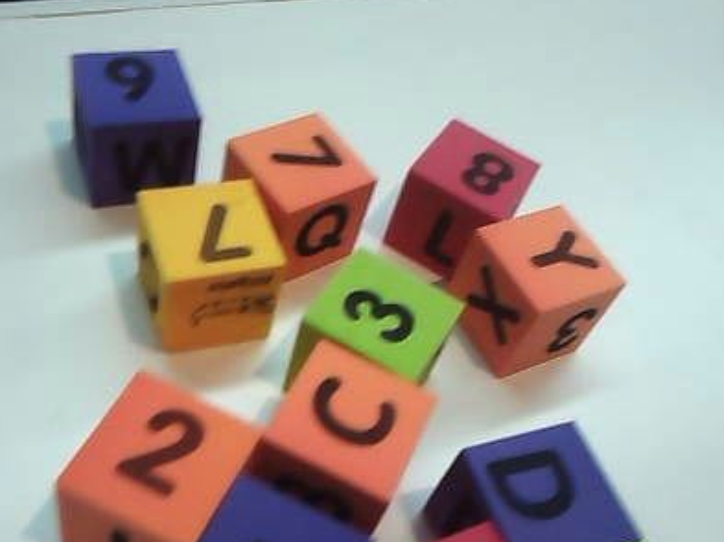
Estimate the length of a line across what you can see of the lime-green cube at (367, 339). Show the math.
Actual size ≈ 5.2 cm
Edge pixels: (310, 308), (428, 373)
Apparent size = sqrt((428 - 310)^2 + (373 - 308)^2) = 135 px
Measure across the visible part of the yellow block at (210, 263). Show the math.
Actual size ≈ 6.8 cm
Edge pixels: (203, 185), (219, 343)
Apparent size = sqrt((219 - 203)^2 + (343 - 185)^2) = 159 px
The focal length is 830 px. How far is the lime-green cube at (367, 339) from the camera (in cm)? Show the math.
Distance = focal length * actual size / apparent size = 830 * 5.2 / 135 = 32.0 cm
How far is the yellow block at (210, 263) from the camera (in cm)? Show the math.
Distance = focal length * actual size / apparent size = 830 * 6.8 / 159 = 35.5 cm
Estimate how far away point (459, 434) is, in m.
0.367
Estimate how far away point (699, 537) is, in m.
0.360
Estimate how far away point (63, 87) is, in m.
0.450
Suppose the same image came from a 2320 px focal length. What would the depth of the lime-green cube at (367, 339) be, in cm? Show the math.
Distance = focal length * actual size / apparent size = 2320 * 5.2 / 135 = 89.4 cm
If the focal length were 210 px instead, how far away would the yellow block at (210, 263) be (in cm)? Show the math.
Distance = focal length * actual size / apparent size = 210 * 6.8 / 159 = 9.0 cm
